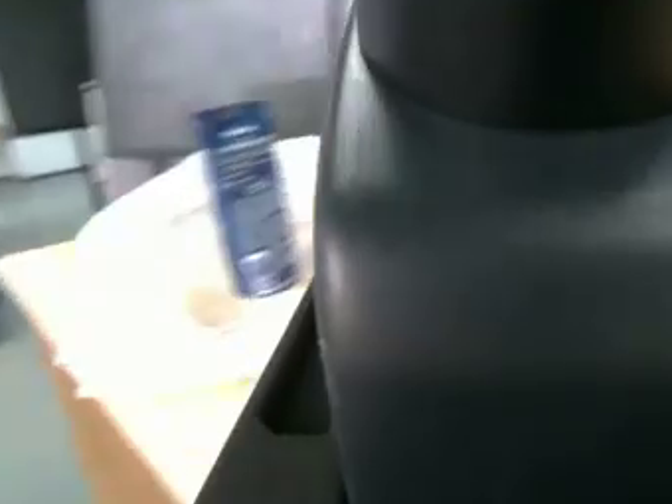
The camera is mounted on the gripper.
Operator: In this image, which is closer: pixel x=657, y=489 or pixel x=222, y=297? Tell me briefly.
Robot: It's pixel x=657, y=489.
Operator: I need the depth offset of pixel x=115, y=265 relative to pixel x=544, y=257, please. Tell me briefly.
Robot: The gap is 55.5 cm.
Operator: Which is closer: pixel x=123, y=340, pixel x=414, y=62? Tell me briefly.
Robot: It's pixel x=414, y=62.
Operator: For this image, determine the depth of pixel x=556, y=392. Tell me briefly.
Robot: The camera is 4.8 cm from pixel x=556, y=392.
Operator: I'd like to know the distance between pixel x=414, y=62 and pixel x=657, y=489. Tell me briefly.
Robot: It's about 4.4 cm.
Operator: I'm wondering how far pixel x=115, y=265 is from pixel x=556, y=392. Tell me briefly.
Robot: Best guess: 58.9 cm.
Operator: If I drew a straight line from pixel x=544, y=257 to pixel x=123, y=340, how long would it be? Tell me briefly.
Robot: About 53.8 cm, straight-line.
